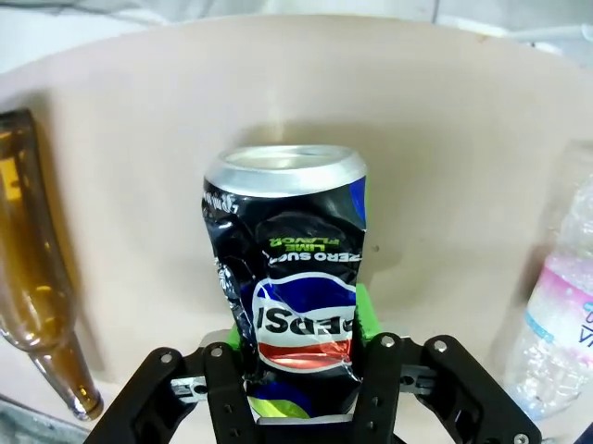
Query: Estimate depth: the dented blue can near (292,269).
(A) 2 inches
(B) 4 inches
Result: (B) 4 inches
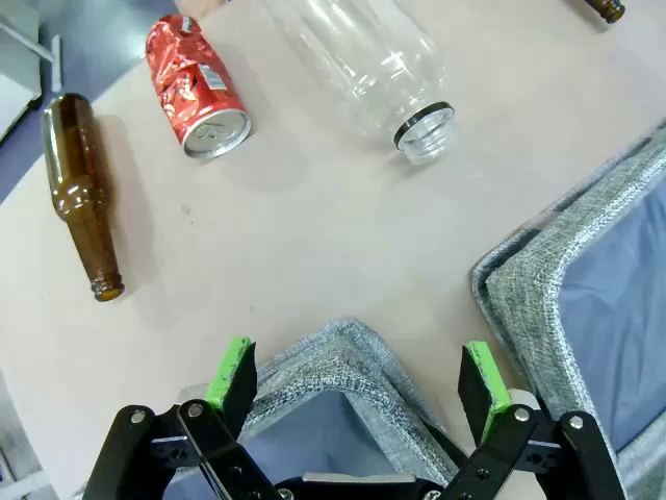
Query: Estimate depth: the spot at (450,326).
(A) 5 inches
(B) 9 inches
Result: (B) 9 inches
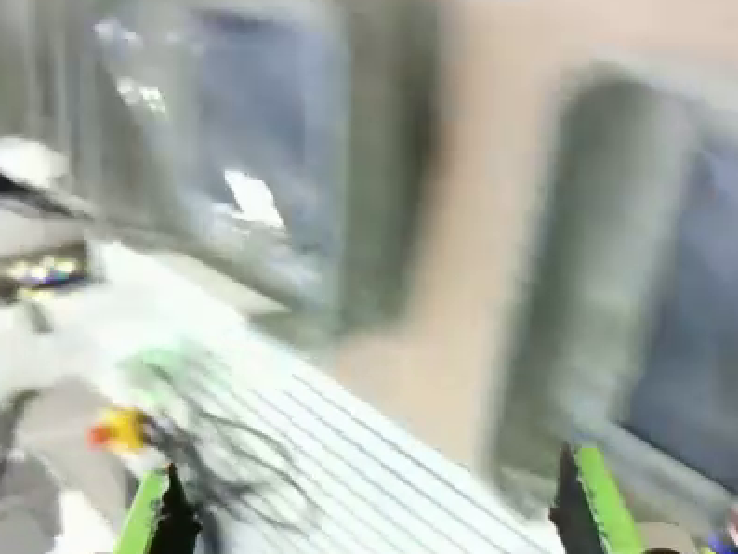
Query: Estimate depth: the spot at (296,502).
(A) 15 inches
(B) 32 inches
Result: (B) 32 inches
